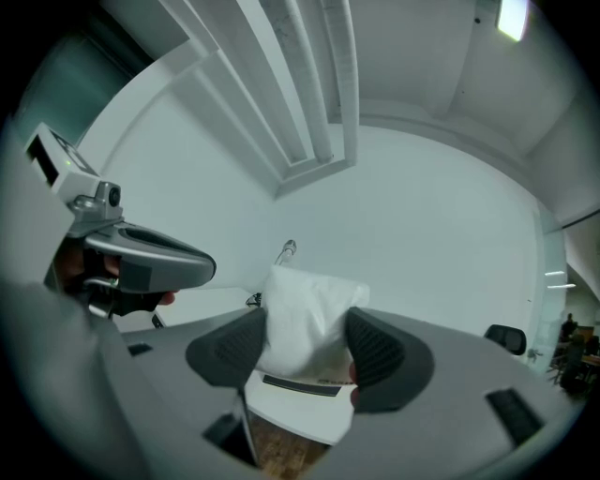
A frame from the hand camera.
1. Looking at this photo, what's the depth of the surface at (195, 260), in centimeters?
9.6
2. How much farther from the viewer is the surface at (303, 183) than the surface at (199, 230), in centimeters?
44.2
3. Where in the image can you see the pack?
(308, 314)
